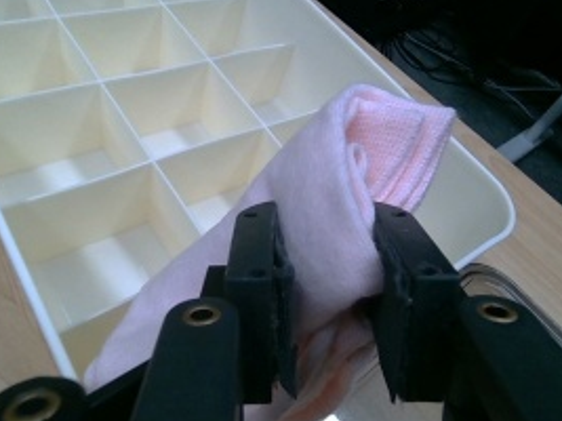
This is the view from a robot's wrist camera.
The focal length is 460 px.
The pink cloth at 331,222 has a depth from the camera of 89 mm.
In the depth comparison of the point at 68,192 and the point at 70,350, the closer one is the point at 70,350.
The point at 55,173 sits 246 mm from the camera.
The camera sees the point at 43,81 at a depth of 272 mm.
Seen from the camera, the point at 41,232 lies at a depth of 199 mm.
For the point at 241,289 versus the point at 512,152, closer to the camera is the point at 241,289.
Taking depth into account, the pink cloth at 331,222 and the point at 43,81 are 250 mm apart.
